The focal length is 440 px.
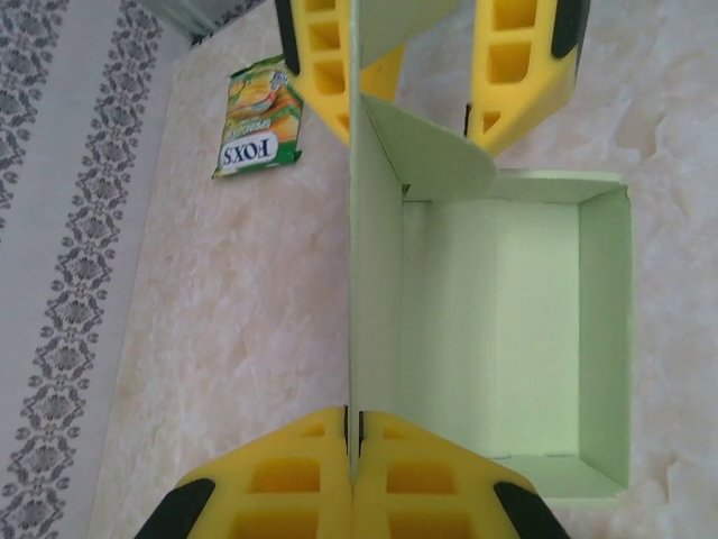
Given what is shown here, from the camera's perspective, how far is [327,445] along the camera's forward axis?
0.075 meters

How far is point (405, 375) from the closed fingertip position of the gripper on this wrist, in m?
0.143

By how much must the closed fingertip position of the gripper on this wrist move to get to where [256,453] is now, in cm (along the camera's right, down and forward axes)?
(-1.6, -0.5, -2.1)

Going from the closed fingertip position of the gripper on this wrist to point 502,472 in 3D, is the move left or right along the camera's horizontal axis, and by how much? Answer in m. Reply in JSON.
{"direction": "right", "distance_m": 0.022}

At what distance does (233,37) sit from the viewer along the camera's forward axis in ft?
2.137

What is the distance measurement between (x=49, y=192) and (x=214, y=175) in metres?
0.220

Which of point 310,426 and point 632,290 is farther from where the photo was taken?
point 632,290

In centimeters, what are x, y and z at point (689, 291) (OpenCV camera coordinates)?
(19.9, 1.1, 25.7)

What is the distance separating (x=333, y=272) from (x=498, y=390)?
22.2cm

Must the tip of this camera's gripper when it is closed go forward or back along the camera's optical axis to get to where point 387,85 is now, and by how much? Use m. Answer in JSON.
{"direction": "forward", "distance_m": 0.065}

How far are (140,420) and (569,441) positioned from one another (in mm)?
502

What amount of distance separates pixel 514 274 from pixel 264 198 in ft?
1.142

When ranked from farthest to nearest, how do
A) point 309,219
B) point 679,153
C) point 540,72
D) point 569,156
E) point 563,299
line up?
point 309,219, point 569,156, point 679,153, point 563,299, point 540,72

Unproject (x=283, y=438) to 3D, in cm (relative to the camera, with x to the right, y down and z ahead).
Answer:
(-1.2, 2.9, 7.7)

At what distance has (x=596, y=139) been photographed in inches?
12.19

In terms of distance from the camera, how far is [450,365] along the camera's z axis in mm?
234

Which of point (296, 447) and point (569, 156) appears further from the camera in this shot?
point (569, 156)

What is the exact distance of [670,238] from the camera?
0.883 feet

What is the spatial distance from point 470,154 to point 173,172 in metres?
0.607

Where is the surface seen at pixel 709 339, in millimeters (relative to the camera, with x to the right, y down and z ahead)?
(202, 37, 246)

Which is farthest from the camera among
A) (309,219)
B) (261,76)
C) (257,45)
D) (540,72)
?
(257,45)

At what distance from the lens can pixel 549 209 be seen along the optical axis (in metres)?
0.234

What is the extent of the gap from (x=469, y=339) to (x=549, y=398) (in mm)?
52

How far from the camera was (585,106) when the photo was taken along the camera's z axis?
0.320 metres

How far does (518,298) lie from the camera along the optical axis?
234mm

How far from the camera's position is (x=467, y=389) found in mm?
234

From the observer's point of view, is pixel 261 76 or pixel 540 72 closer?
pixel 540 72
